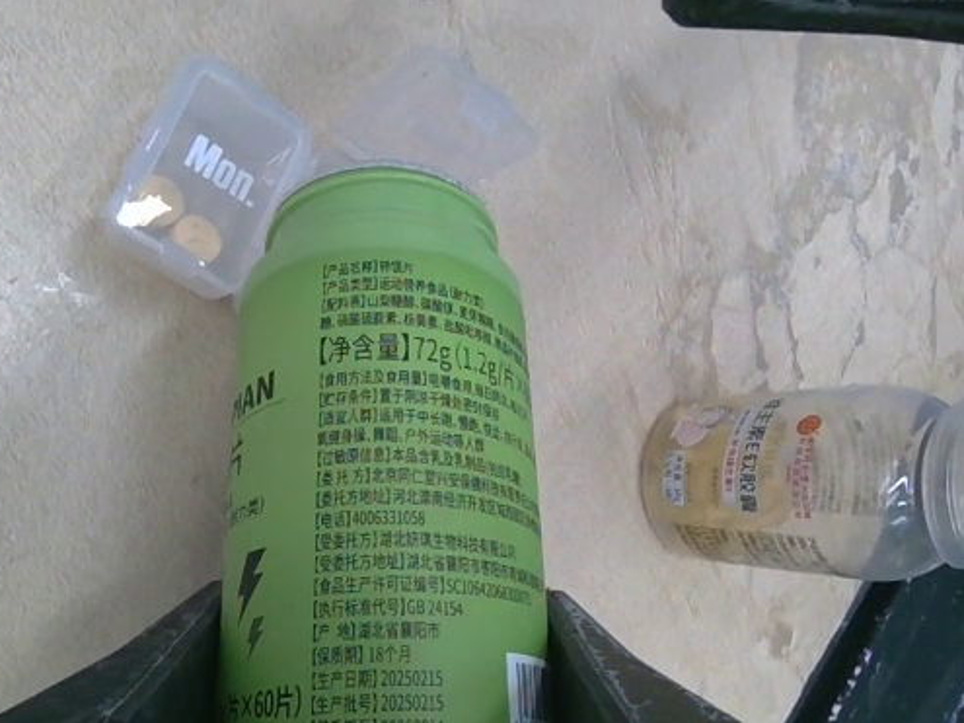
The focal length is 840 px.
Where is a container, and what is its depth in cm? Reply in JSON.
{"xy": [867, 480], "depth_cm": 19.8}
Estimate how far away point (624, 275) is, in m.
0.25
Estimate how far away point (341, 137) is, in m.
0.20
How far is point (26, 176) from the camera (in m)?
0.16
